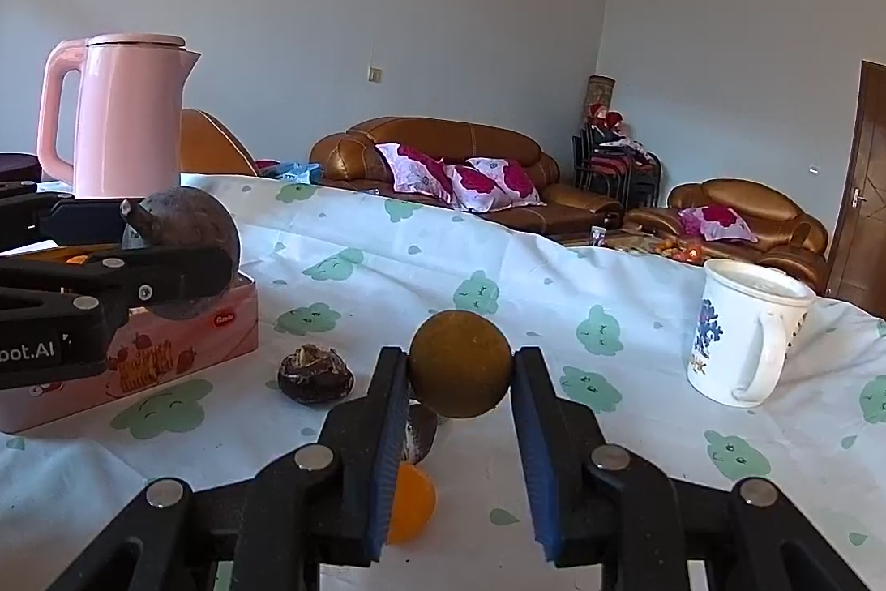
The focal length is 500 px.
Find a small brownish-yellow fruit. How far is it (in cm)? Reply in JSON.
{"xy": [460, 357], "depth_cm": 11.3}
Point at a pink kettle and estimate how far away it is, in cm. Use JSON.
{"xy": [132, 75], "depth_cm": 42.8}
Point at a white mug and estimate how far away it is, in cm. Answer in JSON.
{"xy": [754, 310], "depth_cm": 30.5}
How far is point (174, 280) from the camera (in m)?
0.139
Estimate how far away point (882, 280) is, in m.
2.899
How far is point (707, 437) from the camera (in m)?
0.281
